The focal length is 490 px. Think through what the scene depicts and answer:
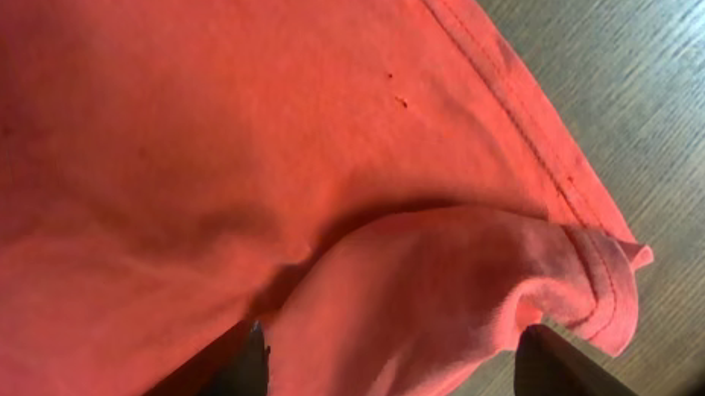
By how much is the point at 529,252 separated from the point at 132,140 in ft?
0.527

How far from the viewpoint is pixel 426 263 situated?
16.9 centimetres

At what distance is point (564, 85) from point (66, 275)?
0.231 meters

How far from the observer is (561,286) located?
5.46 inches

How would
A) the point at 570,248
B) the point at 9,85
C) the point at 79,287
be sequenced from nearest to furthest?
the point at 570,248
the point at 9,85
the point at 79,287

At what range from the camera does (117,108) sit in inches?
8.00

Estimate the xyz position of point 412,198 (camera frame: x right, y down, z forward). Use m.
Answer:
(0.025, 0.000, 0.201)

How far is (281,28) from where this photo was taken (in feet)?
0.599

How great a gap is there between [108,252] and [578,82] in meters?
0.211

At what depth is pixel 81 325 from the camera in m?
0.247

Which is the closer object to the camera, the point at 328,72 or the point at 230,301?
the point at 328,72

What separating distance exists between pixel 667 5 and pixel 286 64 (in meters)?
0.140

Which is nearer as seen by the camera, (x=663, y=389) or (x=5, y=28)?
(x=5, y=28)

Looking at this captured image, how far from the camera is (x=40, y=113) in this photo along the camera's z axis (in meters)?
0.209

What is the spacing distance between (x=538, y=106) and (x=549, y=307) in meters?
0.077

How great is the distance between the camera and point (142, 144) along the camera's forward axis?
0.208 metres

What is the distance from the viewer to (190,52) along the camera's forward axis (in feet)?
0.625

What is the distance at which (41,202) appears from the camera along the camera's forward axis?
22.4 centimetres

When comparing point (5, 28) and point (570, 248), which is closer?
point (570, 248)

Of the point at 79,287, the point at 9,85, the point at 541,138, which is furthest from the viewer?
the point at 79,287

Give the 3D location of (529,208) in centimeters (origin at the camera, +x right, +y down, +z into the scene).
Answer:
(7.2, 0.4, 19.5)

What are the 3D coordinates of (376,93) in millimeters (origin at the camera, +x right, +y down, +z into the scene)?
(9, -40, 187)

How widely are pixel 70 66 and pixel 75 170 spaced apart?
44 millimetres
